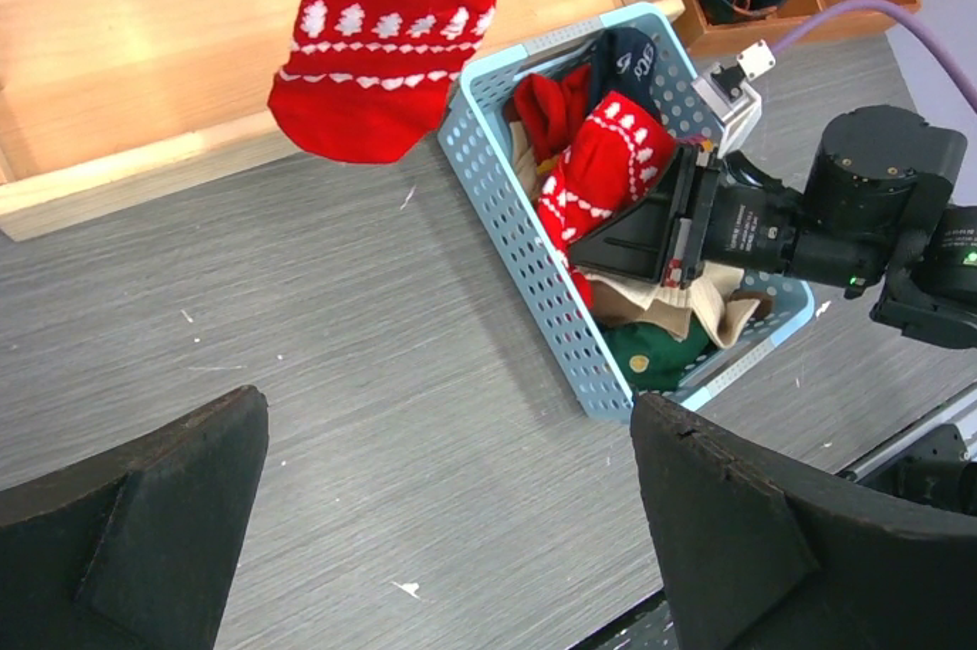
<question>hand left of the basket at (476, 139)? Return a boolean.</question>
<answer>True</answer>
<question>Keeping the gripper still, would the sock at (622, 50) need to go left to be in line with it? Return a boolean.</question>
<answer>True</answer>
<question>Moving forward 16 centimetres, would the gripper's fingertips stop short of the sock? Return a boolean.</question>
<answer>True</answer>
